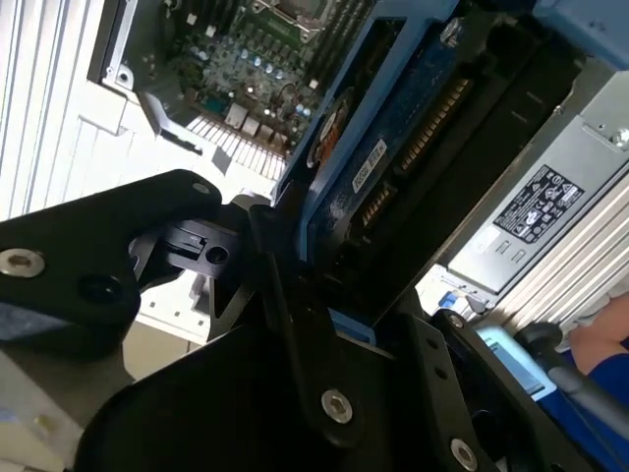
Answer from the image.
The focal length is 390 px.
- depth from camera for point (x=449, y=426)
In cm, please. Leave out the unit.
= 8
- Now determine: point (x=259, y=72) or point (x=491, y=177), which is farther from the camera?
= point (x=259, y=72)
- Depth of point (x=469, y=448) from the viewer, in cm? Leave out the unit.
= 7
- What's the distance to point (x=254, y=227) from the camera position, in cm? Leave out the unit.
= 11
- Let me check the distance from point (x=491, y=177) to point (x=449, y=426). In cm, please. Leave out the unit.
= 6
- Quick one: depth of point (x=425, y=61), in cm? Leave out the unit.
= 10
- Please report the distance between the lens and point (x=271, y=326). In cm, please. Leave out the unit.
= 8
